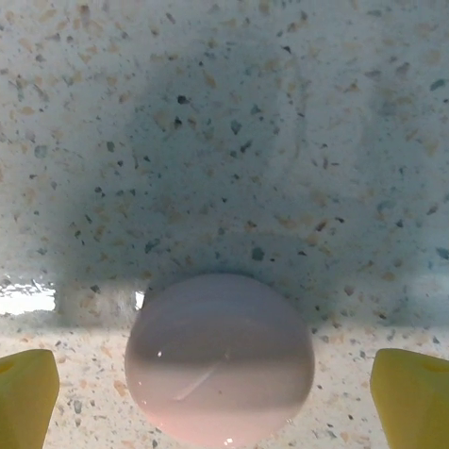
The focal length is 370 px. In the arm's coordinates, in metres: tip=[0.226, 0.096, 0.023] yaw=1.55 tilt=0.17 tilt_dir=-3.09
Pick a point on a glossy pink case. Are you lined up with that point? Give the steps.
Glossy pink case: at (221, 358)
Spot straight below the gripper: (213, 367)
Gap right in the image: about 0.002 m
Gap up in the image: about 0.003 m
Image right, in the arm's axes = (cos(yaw), sin(yaw)) = (cos(1.55), sin(1.55)) = (0.021, 1.000)
Image up, in the arm's axes = (-sin(yaw), cos(yaw)) = (-1.000, 0.021)
Move = gap right * image right + gap up * image up = 0.002 * (0.021, 1.000) + 0.003 * (-1.000, 0.021) = (-0.003, 0.002) m
Goal = tip + move = (0.226, 0.096) + (-0.003, 0.002) = (0.223, 0.098) m
Distance to move = sqrt((-0.003)^2 + 0.002^2) = 0.004 m
Lined up (within 0.02 m)? 0.004 < 0.02, so yes
